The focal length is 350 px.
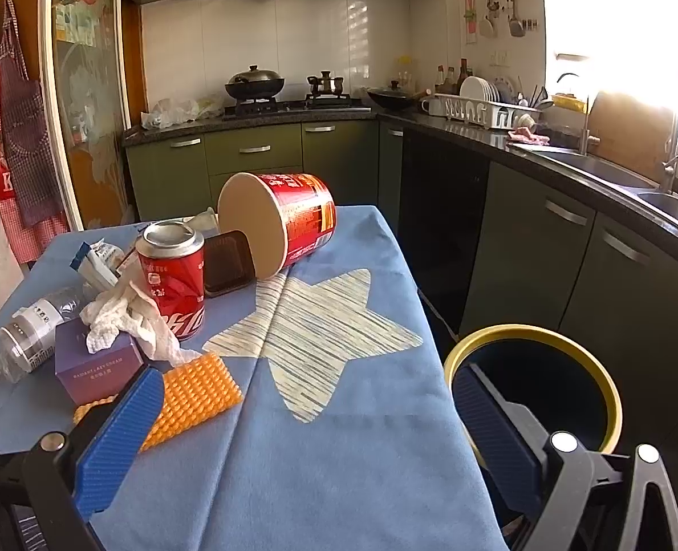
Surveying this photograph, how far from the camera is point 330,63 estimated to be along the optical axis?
6.194ft

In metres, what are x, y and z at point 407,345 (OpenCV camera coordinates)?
(0.067, 0.068, 0.333)

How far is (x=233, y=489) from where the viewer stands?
0.658 feet

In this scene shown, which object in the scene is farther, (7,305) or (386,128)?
(386,128)

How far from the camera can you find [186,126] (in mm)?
1507

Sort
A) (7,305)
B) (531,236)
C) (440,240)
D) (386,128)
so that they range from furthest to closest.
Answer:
(386,128)
(440,240)
(531,236)
(7,305)

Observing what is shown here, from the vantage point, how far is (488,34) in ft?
4.407

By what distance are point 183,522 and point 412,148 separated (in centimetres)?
143.9

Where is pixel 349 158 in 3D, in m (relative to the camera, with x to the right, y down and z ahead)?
(0.058, -0.586, 1.705)

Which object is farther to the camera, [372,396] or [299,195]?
[299,195]

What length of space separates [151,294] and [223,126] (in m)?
1.444

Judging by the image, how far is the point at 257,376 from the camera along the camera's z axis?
296 mm

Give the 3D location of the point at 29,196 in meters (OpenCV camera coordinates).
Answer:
(-1.068, -0.276, 0.842)

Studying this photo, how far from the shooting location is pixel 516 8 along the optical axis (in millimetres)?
1105

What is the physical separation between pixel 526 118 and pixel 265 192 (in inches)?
49.88

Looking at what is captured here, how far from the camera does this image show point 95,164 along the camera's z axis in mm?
1117

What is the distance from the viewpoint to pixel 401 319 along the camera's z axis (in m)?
0.367

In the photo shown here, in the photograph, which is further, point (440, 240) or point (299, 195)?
point (440, 240)

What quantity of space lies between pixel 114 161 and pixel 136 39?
0.884 m

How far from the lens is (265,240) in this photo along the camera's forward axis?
1.301 ft

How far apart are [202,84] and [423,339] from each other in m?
2.057

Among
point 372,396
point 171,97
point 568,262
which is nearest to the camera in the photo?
point 372,396

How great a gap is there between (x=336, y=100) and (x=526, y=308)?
1455 millimetres
